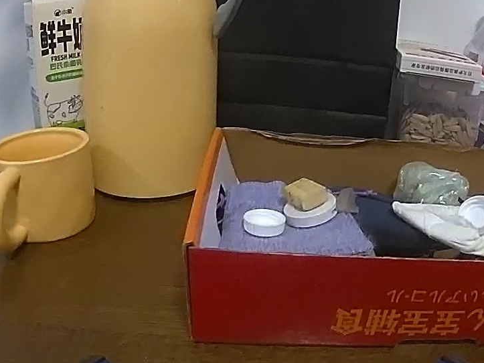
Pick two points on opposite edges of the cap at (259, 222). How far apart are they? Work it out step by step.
Actual span ≈ 3.0 cm
Endpoints: (242, 222), (285, 222)
Apparent span = 285 - 242 = 43 px
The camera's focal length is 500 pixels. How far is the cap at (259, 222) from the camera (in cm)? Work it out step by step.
Depth = focal length · actual span / apparent span = 500 · 3.0 / 43 = 34.9 cm
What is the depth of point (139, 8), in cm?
39.9
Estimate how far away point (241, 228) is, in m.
0.359
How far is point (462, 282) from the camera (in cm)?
28.4
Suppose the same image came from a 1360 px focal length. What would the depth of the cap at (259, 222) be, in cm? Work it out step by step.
Depth = focal length · actual span / apparent span = 1360 · 3.0 / 43 = 94.9 cm
